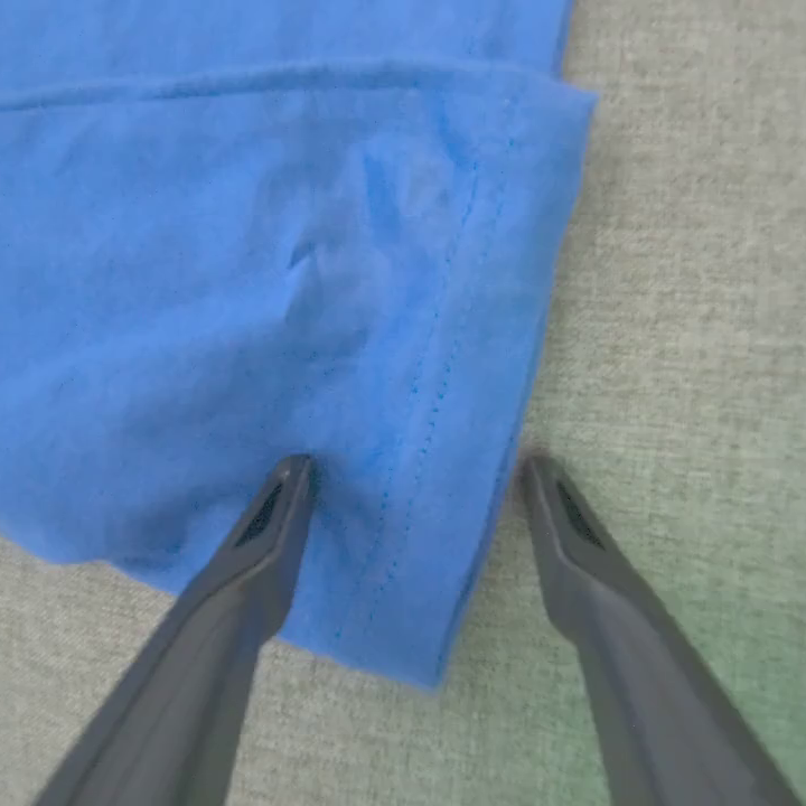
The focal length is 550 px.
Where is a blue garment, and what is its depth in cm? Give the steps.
Position in the image: (113, 287)
Edge pixels: (42, 556), (163, 67)
Size in the image = √((163 − 42)² + (556 − 67)²) = 504 px
Actual size ≈ 10.2 cm
Depth = focal length × actual size / size in the image = 550 × 10.2 / 504 = 11.1 cm
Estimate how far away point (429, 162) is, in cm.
9.7
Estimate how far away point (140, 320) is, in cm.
10.8
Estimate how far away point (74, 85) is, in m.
0.12
